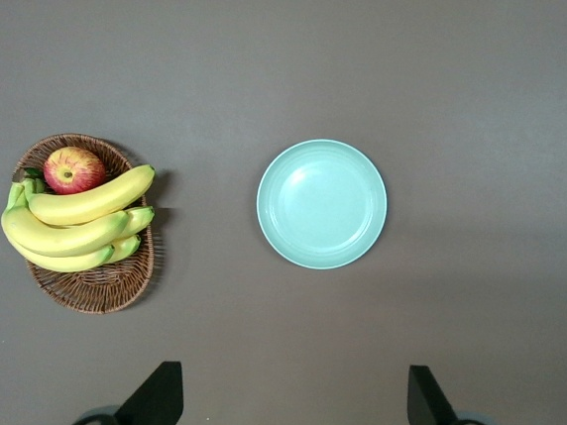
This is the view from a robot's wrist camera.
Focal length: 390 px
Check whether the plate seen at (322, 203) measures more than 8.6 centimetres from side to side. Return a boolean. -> True
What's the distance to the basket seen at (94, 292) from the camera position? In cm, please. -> 61.8
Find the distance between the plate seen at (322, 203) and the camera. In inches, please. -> 23.8
